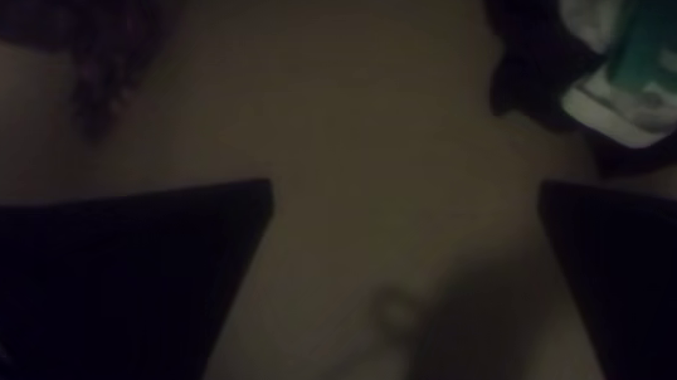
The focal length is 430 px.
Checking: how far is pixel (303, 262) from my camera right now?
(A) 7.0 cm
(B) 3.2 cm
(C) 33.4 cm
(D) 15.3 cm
C
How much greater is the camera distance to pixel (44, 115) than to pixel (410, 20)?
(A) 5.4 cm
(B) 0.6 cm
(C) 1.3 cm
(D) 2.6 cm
A
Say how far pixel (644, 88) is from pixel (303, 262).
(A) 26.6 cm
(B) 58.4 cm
A
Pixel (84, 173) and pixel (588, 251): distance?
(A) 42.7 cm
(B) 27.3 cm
A
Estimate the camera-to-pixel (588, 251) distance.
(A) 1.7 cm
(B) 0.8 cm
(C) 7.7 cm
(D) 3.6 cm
C
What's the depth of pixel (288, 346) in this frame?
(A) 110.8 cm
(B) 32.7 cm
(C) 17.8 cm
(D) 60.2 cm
B
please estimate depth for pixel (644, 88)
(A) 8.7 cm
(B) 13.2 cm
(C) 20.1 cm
C
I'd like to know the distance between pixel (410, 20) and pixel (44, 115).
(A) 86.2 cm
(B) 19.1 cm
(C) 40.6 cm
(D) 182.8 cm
C
